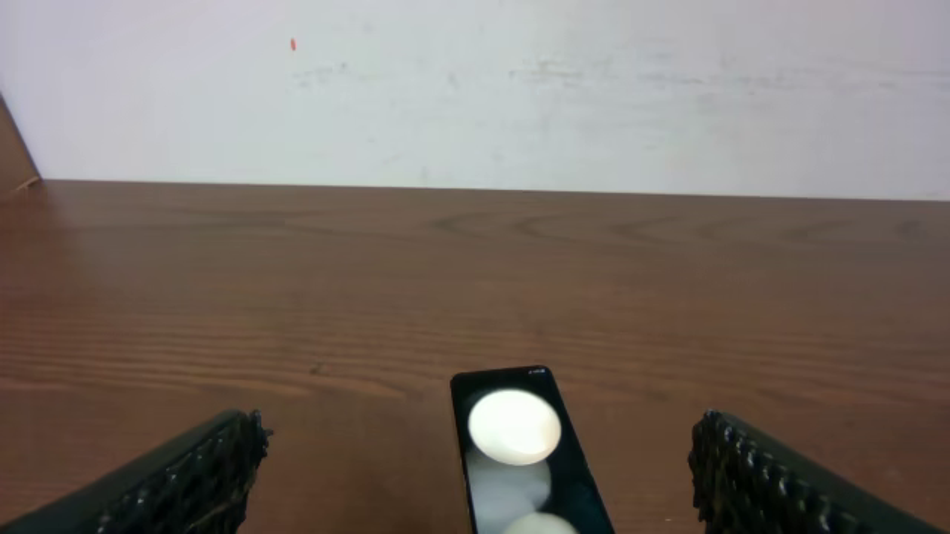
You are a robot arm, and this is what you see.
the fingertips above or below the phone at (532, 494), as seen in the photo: Above.
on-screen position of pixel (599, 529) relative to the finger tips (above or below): Below.
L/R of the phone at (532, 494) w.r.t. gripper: Right.
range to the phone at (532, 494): 256 millimetres.
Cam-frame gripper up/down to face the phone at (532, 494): Down.
